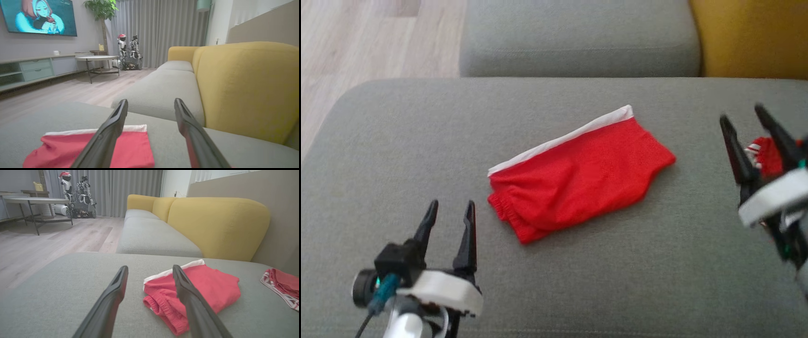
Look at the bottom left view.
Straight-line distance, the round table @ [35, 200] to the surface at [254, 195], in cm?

~232.1 cm

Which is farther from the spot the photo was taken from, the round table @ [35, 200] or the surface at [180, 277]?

The round table @ [35, 200] lies farther out.

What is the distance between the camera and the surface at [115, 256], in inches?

About 18.5 in.

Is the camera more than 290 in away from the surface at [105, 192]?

no

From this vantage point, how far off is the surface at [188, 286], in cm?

About 7.9 cm from the camera.

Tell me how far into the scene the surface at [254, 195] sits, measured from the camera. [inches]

30.5 in or so.

